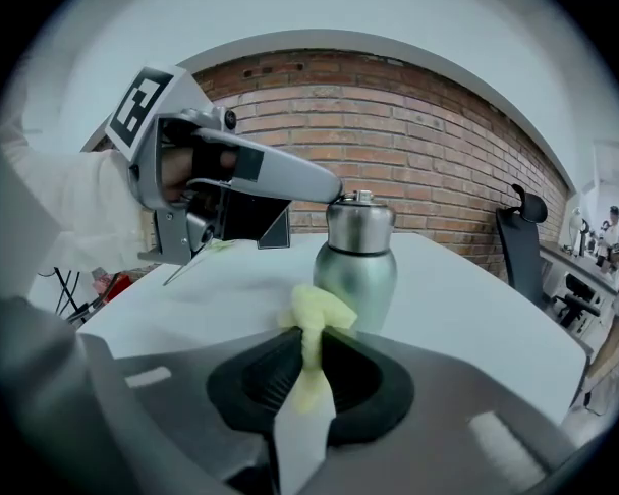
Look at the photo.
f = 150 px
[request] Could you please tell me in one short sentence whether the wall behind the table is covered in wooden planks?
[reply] No, the wall behind the table is brick.
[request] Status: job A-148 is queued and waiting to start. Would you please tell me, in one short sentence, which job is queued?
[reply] The queued job is A-148.
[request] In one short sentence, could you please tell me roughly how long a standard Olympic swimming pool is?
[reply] A standard Olympic swimming pool is 50 metres long.
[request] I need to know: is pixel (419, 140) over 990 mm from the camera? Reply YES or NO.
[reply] NO
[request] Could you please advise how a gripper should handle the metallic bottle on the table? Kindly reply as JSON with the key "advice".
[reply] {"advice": "Grip it firmly but gently around the body, keep it upright, and avoid knocking it over, as its smooth surface may be slippery."}
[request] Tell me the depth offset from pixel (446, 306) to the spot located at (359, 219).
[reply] Approximately -77 mm
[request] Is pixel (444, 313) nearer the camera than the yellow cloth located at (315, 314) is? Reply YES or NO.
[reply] NO
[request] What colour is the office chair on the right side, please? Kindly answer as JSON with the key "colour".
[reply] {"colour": "black"}
